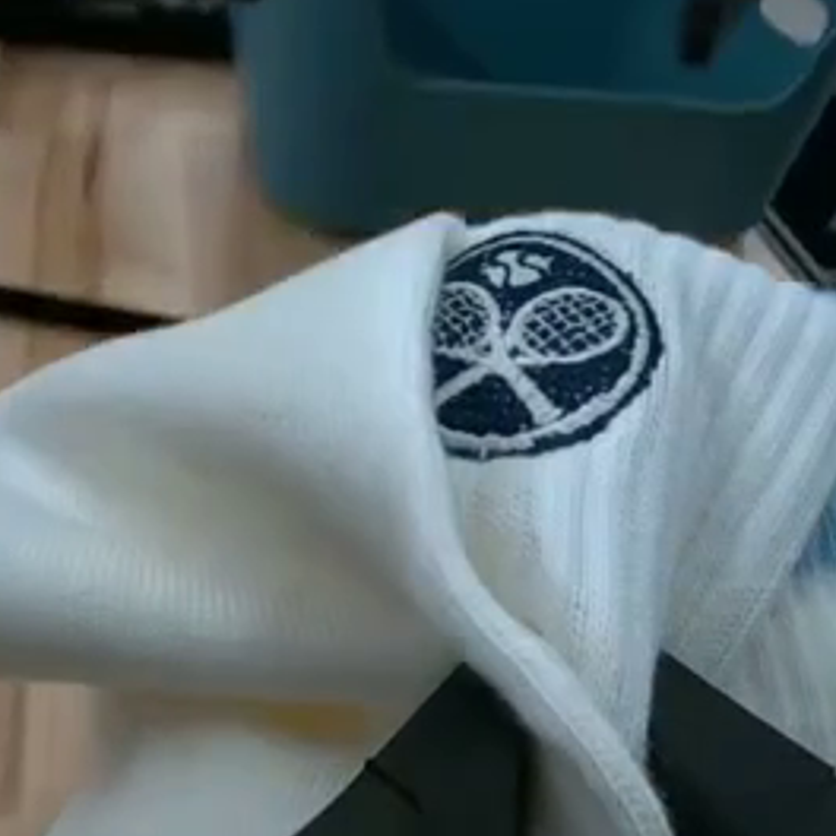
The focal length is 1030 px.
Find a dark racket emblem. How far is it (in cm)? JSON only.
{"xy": [546, 337], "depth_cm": 10.6}
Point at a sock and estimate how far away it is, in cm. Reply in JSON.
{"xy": [482, 454], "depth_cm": 9.8}
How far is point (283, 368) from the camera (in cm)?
10.6
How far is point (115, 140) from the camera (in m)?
0.464
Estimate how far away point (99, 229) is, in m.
0.406
